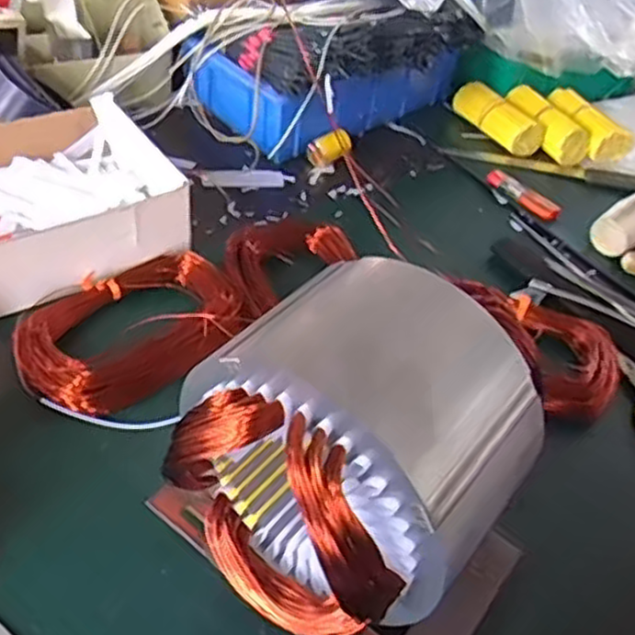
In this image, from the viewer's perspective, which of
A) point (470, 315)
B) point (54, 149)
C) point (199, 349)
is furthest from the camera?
point (54, 149)

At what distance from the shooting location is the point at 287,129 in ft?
2.649

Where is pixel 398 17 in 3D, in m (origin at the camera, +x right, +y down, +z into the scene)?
(0.098, -0.366, 0.899)

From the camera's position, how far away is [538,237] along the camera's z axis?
77.8 cm

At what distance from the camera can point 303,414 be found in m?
0.315

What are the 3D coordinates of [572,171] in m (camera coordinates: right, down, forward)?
(0.302, -0.174, 0.888)

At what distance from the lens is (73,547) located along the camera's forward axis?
46.3 cm

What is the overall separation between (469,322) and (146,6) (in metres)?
0.691

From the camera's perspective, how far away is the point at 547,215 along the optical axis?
798 millimetres

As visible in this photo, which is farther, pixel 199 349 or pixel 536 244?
pixel 536 244

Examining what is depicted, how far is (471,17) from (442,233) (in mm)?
284

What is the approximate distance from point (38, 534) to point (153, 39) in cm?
64.8

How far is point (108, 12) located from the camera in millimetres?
895

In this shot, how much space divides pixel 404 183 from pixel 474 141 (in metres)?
0.131

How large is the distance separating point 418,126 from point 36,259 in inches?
21.07

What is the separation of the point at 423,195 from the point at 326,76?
0.166 metres

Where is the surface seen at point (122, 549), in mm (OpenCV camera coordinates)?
(-125, 149, 465)

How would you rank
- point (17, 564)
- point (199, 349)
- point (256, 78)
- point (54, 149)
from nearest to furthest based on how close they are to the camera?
point (17, 564) → point (199, 349) → point (54, 149) → point (256, 78)

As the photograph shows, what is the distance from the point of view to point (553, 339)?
0.653 meters

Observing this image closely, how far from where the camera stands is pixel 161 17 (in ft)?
2.865

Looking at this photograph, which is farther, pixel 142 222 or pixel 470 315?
pixel 142 222

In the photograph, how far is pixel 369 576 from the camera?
12.19 inches
